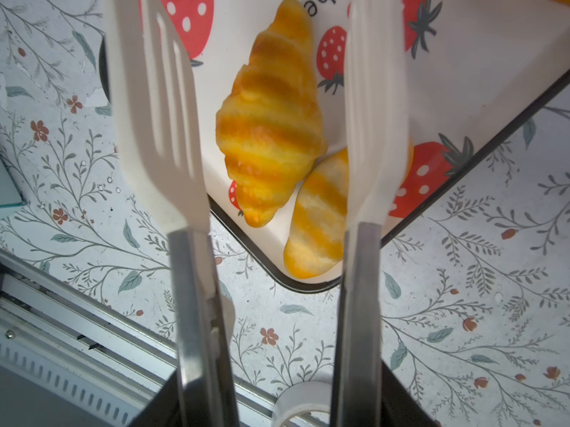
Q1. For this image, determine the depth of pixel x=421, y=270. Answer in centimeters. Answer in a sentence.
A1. The camera is separated from pixel x=421, y=270 by 20.8 centimeters.

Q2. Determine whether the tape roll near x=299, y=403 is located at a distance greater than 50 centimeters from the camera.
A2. no

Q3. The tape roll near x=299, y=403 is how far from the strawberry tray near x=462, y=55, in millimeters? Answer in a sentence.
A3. Measured point to point, the strawberry tray near x=462, y=55 and the tape roll near x=299, y=403 are 300 millimeters apart.

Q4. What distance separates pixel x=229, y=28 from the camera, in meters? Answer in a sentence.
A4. Along the camera's viewing axis, pixel x=229, y=28 is 0.185 meters out.

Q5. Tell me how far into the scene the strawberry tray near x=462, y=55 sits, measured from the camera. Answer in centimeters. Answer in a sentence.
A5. The distance between the lens and the strawberry tray near x=462, y=55 is 17.2 centimeters.

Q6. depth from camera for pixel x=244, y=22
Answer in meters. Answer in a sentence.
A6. Pixel x=244, y=22 sits 0.183 meters from the camera.

